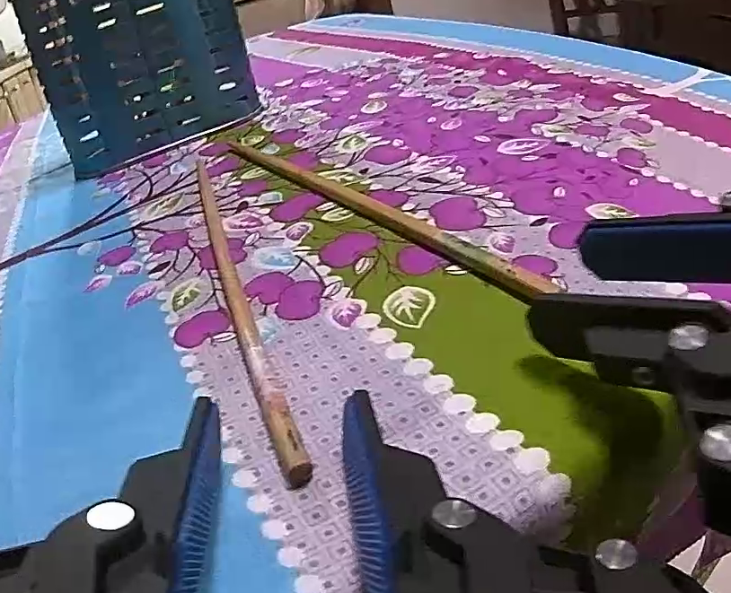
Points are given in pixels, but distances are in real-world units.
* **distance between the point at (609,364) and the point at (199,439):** 9 cm
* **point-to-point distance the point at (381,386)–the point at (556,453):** 5 cm
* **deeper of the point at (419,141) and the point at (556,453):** the point at (419,141)
